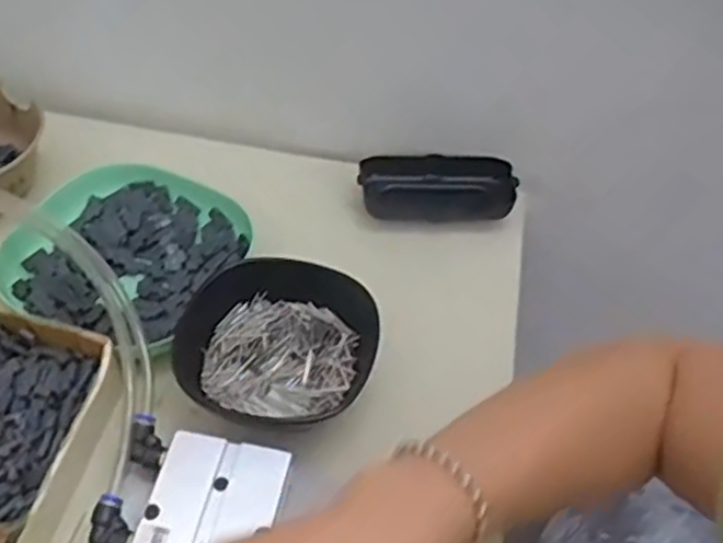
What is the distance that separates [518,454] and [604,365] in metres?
0.061

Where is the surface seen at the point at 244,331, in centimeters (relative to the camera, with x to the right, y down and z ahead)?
(-6.9, 3.5, 46.8)

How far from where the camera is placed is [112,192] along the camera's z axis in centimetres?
54.1

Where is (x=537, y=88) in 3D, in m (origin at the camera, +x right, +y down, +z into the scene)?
(0.095, -0.099, 0.429)

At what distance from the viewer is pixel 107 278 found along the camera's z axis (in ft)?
1.459

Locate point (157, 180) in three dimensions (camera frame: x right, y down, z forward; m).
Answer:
(-0.140, -0.063, 0.545)

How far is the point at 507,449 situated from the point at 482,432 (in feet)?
0.045

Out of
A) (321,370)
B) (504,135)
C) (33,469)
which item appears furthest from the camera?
(504,135)

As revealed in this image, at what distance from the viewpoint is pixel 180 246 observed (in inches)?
20.63

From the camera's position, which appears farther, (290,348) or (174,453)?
(290,348)

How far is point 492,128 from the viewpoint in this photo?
0.509m

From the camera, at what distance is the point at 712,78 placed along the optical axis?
0.961 ft

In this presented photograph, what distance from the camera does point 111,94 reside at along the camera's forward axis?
27.76 inches

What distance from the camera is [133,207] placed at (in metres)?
0.538

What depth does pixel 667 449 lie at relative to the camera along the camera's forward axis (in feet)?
1.286

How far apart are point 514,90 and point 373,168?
15.0cm

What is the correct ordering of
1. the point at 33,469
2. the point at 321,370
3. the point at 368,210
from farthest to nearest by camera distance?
the point at 368,210, the point at 321,370, the point at 33,469

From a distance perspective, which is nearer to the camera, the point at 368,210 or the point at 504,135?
the point at 504,135

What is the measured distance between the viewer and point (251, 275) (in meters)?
0.481

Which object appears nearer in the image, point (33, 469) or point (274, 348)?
point (33, 469)

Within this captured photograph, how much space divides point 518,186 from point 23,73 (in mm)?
449

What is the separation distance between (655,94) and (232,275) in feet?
0.838

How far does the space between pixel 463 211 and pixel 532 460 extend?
23.3 centimetres
